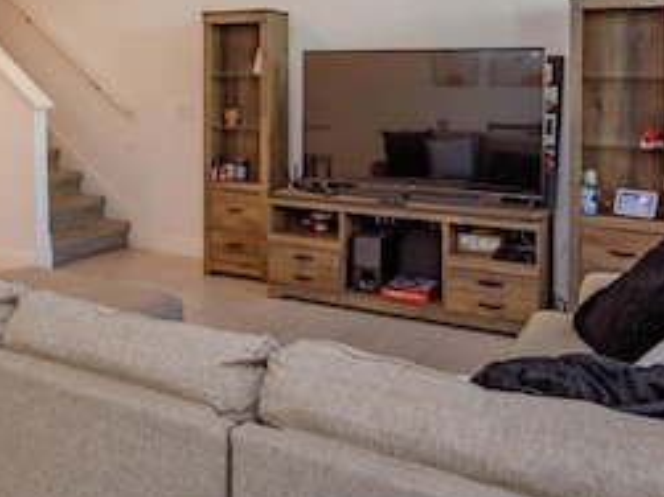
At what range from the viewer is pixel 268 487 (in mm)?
1356

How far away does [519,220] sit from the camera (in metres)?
4.68

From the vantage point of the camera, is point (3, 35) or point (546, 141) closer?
point (546, 141)

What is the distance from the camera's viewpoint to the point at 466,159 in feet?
16.2

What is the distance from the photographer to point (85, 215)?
6.36 meters

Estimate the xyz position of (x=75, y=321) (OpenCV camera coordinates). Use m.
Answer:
(-0.50, 0.14, 1.63)

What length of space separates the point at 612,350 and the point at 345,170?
8.88ft

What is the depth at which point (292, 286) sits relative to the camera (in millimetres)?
5259

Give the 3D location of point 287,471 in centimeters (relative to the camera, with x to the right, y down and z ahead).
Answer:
(-8, 33, 134)

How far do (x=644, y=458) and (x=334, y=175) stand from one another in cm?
421

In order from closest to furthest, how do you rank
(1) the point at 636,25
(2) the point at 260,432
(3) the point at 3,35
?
(2) the point at 260,432, (1) the point at 636,25, (3) the point at 3,35

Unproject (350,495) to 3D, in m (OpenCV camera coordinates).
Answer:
(0.02, 0.34, 1.30)

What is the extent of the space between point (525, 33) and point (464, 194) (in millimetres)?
1016

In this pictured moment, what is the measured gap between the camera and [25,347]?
164 cm

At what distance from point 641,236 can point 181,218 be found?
10.3ft

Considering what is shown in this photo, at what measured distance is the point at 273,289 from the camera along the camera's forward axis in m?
5.30

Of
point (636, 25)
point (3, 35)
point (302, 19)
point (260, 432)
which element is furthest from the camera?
point (3, 35)

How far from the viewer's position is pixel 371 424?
4.40 feet

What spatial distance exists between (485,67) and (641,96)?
798 millimetres

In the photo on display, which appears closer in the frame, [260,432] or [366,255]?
[260,432]

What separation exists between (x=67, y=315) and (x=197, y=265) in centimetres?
442

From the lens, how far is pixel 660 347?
2715 mm

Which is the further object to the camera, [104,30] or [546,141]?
[104,30]
